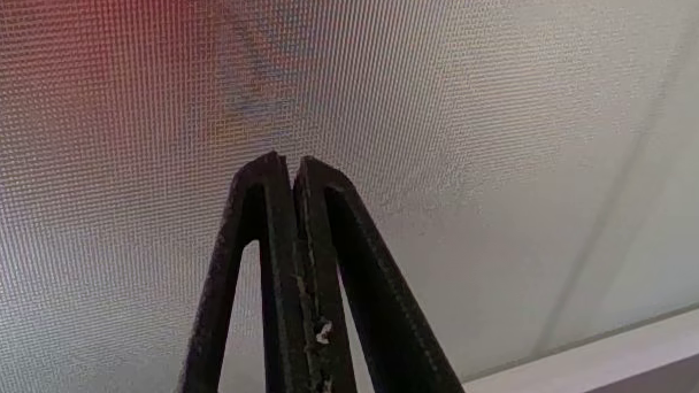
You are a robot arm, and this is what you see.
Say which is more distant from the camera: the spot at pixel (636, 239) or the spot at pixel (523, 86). the spot at pixel (636, 239)
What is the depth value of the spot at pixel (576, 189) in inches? 13.3 inches
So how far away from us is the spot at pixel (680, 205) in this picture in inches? 13.9 inches
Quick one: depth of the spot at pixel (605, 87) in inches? 12.1 inches
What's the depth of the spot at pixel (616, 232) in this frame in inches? 14.2 inches
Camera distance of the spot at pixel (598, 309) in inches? 15.4 inches
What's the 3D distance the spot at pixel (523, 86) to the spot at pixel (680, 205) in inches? 4.1 inches
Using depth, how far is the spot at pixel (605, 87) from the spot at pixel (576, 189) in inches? 1.9 inches
